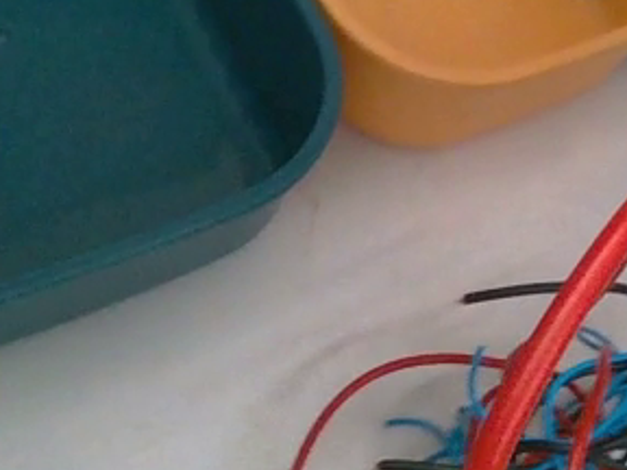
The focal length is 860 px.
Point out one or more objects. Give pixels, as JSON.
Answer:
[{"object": "tangled cables", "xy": [612, 425]}, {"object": "red cable", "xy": [569, 305]}]

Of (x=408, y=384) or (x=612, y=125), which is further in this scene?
(x=612, y=125)

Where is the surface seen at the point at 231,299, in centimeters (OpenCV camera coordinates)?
(-2.6, 2.1, 29.4)

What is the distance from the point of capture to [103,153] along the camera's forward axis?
307 millimetres

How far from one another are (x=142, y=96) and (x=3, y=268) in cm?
7.7

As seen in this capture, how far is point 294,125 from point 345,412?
0.315ft

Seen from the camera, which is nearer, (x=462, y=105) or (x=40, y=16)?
(x=462, y=105)

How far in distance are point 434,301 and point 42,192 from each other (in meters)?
0.14

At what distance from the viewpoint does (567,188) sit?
33.3 centimetres

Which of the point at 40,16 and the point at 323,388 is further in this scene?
the point at 40,16

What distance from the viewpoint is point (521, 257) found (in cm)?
31.7

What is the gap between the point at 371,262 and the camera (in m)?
0.31

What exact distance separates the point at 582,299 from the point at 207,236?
184mm

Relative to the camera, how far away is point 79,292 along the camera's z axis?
24.9cm

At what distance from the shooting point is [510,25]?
360 millimetres

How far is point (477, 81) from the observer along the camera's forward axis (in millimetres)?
268

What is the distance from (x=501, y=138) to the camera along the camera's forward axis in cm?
33.8

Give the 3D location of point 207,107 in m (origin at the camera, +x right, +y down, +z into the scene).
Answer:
(-0.037, -0.046, 0.320)
